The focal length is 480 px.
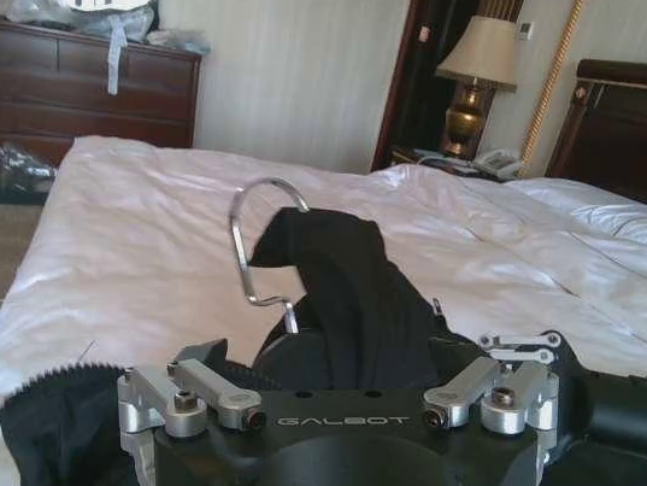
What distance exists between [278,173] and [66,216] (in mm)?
757

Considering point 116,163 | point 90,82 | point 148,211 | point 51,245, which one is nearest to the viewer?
point 51,245

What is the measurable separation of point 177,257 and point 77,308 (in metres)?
0.218

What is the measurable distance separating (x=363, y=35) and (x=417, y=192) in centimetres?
235.8

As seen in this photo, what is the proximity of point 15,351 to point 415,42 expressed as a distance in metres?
3.680

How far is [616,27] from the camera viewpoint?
213.7 centimetres

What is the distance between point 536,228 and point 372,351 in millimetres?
1104

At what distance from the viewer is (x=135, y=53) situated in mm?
2643

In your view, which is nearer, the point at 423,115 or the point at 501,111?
the point at 501,111

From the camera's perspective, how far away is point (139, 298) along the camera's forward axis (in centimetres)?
65.4

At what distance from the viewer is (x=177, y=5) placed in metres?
3.053

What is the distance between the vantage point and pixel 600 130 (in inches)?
84.50

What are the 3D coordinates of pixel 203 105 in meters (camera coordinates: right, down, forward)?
(-0.865, -0.986, 3.363)

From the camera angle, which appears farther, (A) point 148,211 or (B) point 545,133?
(B) point 545,133

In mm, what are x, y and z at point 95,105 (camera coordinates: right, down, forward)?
(-1314, -793, 2668)

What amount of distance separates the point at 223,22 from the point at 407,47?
4.603 ft

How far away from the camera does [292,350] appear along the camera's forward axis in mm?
290

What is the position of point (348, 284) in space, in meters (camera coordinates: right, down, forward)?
(0.016, 0.027, 0.314)

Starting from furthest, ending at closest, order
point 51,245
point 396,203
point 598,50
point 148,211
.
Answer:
point 598,50 > point 396,203 > point 148,211 > point 51,245

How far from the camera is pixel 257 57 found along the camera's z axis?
3375 millimetres

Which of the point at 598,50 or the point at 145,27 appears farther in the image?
the point at 145,27

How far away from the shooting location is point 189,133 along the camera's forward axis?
9.628ft

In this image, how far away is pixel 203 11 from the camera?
3.123m
